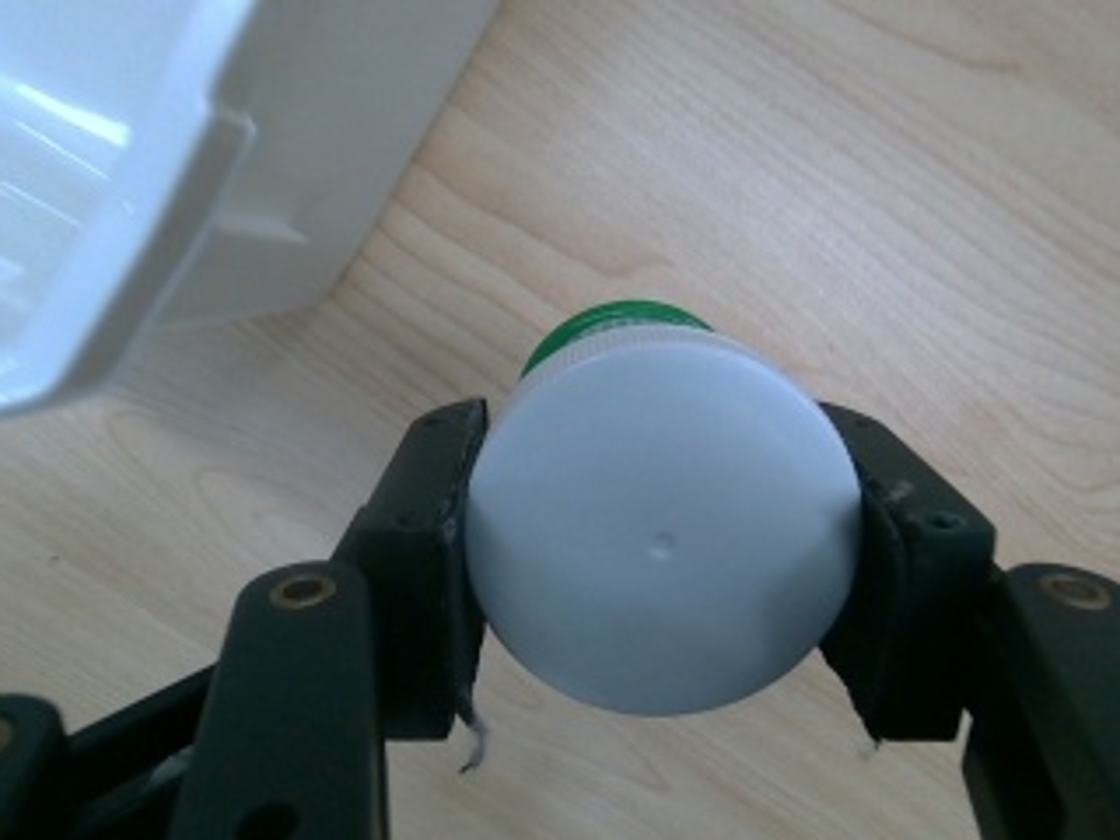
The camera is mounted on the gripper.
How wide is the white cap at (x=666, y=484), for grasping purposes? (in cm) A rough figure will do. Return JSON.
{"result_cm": 4}

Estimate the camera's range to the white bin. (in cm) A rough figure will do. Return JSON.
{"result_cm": 9}

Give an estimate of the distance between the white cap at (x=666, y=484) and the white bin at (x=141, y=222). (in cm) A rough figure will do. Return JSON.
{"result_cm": 7}

